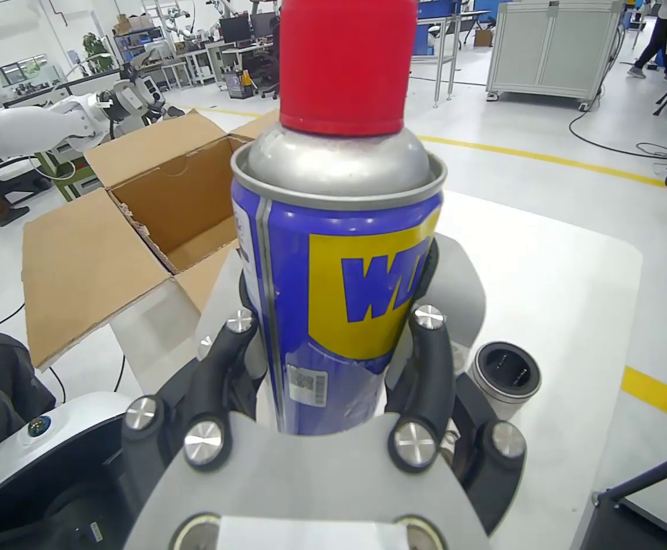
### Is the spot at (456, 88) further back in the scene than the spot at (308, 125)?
yes

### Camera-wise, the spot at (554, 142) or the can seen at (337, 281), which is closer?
can seen at (337, 281)

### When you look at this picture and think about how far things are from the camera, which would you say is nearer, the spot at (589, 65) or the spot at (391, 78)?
spot at (391, 78)

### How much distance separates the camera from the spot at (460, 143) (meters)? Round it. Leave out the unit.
2.1

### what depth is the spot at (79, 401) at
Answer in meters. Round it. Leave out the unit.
0.6

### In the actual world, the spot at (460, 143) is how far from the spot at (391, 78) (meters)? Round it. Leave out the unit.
2.5

